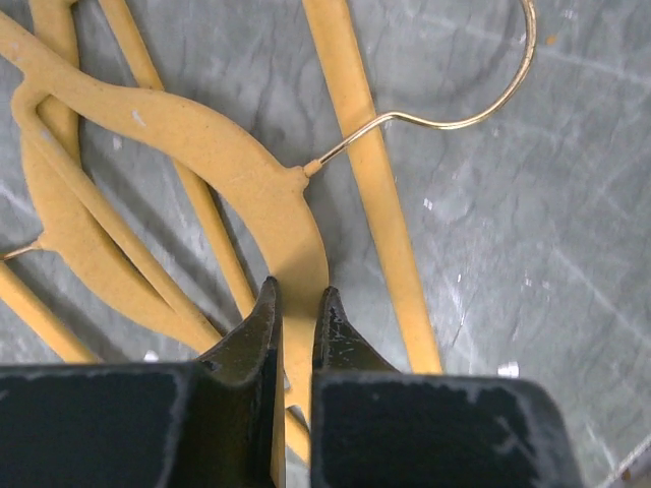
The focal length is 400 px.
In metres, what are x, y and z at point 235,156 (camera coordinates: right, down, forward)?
(-0.030, -0.031, 0.134)

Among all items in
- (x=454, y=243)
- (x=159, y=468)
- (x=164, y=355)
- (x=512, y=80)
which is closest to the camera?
(x=159, y=468)

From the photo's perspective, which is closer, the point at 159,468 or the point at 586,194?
the point at 159,468

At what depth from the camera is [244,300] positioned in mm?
161

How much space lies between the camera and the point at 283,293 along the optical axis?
0.154m

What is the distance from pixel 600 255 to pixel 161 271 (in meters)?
0.168

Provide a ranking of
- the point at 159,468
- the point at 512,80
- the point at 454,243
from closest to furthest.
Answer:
the point at 159,468, the point at 512,80, the point at 454,243

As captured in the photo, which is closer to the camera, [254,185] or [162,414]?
[162,414]

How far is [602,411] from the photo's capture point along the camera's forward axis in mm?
174

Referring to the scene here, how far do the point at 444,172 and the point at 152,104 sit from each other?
10.1 centimetres

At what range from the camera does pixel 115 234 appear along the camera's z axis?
0.153m

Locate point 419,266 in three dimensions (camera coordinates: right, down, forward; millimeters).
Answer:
(36, 8, 153)

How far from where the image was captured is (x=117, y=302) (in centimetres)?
16.7

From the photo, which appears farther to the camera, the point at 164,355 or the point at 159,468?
the point at 164,355

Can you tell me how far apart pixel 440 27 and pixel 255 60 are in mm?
59

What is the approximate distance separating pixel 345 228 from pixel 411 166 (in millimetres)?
33

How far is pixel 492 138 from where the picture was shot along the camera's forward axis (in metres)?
0.133

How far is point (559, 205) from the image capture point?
0.139 meters

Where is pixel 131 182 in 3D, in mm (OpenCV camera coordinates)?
(-73, -24, 149)

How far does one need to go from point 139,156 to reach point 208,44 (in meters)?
0.047

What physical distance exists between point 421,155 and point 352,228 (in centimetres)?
3.6

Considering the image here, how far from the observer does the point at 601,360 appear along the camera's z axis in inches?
6.42

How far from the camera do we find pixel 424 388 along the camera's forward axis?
3.5 cm
